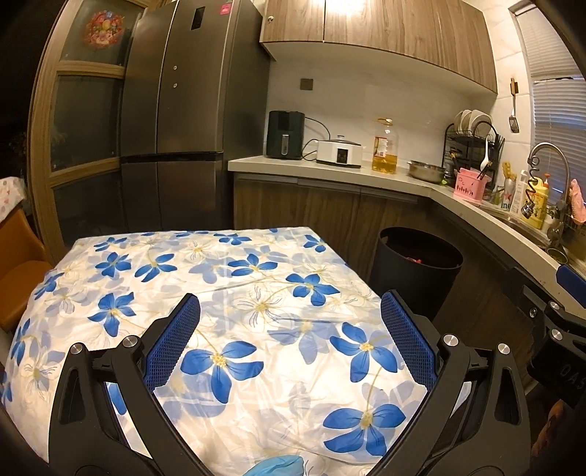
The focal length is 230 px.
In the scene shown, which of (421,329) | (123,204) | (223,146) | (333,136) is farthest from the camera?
(333,136)

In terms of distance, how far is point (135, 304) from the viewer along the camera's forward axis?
0.949ft

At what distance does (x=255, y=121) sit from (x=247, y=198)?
1.808ft

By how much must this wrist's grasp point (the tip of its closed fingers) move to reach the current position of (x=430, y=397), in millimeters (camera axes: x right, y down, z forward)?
(41, 13, -89)

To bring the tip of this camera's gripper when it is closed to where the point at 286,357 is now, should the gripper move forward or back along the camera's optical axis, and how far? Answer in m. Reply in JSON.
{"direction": "forward", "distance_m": 0.131}

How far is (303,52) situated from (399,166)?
1.01 metres

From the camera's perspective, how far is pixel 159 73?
760 millimetres

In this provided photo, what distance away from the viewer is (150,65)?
74.4 cm

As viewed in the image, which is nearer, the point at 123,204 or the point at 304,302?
the point at 304,302

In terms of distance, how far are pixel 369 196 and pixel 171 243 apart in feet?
2.73

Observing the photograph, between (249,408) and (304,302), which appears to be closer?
(249,408)

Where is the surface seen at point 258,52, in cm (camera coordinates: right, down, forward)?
(-19.3, -108.2, 100.1)

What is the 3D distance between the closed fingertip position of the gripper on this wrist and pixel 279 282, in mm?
280

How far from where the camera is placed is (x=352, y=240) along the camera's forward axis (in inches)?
41.76

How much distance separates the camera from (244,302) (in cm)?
34.5

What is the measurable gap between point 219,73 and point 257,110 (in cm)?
51.3

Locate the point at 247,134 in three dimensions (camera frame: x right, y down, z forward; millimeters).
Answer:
(-247, -561, 1176)

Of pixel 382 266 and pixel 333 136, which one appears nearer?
pixel 382 266

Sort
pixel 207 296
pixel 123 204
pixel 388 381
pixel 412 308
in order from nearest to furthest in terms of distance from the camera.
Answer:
pixel 388 381, pixel 207 296, pixel 412 308, pixel 123 204

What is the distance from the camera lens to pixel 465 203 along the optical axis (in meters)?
0.61

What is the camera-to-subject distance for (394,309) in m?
0.10

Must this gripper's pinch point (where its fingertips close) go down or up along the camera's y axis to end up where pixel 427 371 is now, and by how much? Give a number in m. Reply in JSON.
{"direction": "down", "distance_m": 0.017}

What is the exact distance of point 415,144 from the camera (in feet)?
4.29

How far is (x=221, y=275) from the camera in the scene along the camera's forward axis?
0.41m

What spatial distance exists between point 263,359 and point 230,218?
95.6 centimetres

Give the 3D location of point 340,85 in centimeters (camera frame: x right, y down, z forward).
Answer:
(34.0, -100.8, 125.5)

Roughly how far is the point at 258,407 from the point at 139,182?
1.24m
